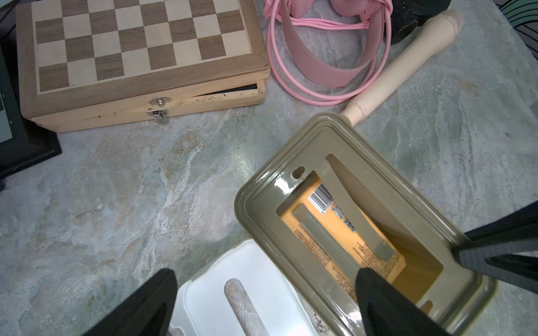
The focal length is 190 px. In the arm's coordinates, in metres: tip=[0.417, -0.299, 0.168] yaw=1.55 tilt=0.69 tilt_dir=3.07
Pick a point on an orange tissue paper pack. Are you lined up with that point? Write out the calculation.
Orange tissue paper pack: pixel (343, 229)
Going straight down, the gripper lands at: (262, 252)
Gap right in the picture ≈ 0.082 m
Gap up in the picture ≈ 0.017 m
Picture right, in the arm's axes = (cos(yaw), sin(yaw)) = (cos(1.55), sin(1.55)) = (0.021, 1.000)
Picture up, in the arm's axes = (-sin(yaw), cos(yaw)) = (-1.000, 0.021)
Move = gap right × picture right + gap up × picture up = 0.082 × (0.021, 1.000) + 0.017 × (-1.000, 0.021) = (-0.015, 0.082) m
Goal = tip + move = (0.417, -0.299) + (-0.015, 0.082) = (0.402, -0.217) m
Distance to move = √((-0.015)² + 0.082²) = 0.083 m
Lined up (within 0.02 m)? 0.083 ≥ 0.02, so no
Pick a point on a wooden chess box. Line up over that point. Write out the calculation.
Wooden chess box: pixel (140, 58)
Going straight down, the gripper lands at: (262, 252)
Gap right in the picture ≈ -0.144 m
Gap up in the picture ≈ 0.203 m
Picture right, in the arm's axes = (cos(yaw), sin(yaw)) = (cos(1.55), sin(1.55)) = (0.021, 1.000)
Picture up, in the arm's axes = (-sin(yaw), cos(yaw)) = (-1.000, 0.021)
Move = gap right × picture right + gap up × picture up = -0.144 × (0.021, 1.000) + 0.203 × (-1.000, 0.021) = (-0.206, -0.140) m
Goal = tip + move = (0.417, -0.299) + (-0.206, -0.140) = (0.211, -0.439) m
Distance to move = √((-0.206)² + (-0.140)²) = 0.249 m
Lined up to begin with (within 0.02 m)? 0.249 ≥ 0.02, so no
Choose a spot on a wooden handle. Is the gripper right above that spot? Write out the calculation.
Wooden handle: pixel (407, 63)
Going straight down, the gripper lands at: (262, 252)
Gap right in the picture ≈ 0.207 m
Gap up in the picture ≈ 0.224 m
Picture right, in the arm's axes = (cos(yaw), sin(yaw)) = (cos(1.55), sin(1.55)) = (0.021, 1.000)
Picture up, in the arm's axes = (-sin(yaw), cos(yaw)) = (-1.000, 0.021)
Move = gap right × picture right + gap up × picture up = 0.207 × (0.021, 1.000) + 0.224 × (-1.000, 0.021) = (-0.220, 0.212) m
Goal = tip + move = (0.417, -0.299) + (-0.220, 0.212) = (0.197, -0.087) m
Distance to move = √((-0.220)² + 0.212²) = 0.306 m
Lined up (within 0.02 m)? 0.306 ≥ 0.02, so no
